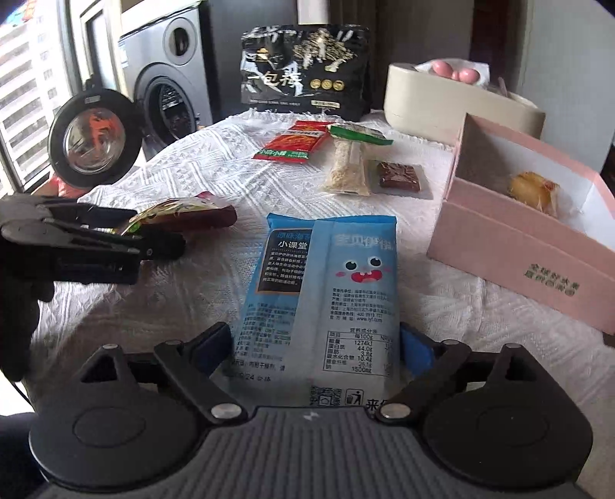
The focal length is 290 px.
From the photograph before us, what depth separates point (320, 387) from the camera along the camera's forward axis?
0.113m

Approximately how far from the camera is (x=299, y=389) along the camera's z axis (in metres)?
0.113

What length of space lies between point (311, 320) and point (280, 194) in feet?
0.507

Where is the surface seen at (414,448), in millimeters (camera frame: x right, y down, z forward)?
(20, 36, 44)

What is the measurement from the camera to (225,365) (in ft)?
0.383

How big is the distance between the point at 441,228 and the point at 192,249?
0.175 m

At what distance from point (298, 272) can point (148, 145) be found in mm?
1376

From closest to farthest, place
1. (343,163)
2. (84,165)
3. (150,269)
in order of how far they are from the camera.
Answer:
(150,269), (343,163), (84,165)

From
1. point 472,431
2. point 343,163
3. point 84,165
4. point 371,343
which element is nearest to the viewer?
point 472,431

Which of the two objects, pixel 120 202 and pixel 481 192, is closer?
pixel 481 192

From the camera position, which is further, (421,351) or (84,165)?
(84,165)

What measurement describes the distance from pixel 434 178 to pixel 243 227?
8.03 inches

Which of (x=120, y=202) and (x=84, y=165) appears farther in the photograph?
(x=84, y=165)

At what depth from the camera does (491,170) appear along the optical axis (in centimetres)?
28.5

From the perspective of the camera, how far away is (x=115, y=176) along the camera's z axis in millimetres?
1101

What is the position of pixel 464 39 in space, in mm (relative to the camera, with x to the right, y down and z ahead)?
(478, -688, 590)

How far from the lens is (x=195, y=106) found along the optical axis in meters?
0.849

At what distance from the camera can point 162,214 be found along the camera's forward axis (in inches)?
6.73

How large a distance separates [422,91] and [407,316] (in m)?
0.311

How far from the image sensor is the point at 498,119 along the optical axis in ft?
0.904

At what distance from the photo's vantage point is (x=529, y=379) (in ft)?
0.201

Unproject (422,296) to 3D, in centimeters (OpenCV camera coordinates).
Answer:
(6.8, 2.2, 16.4)

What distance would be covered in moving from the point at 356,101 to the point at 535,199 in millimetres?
290
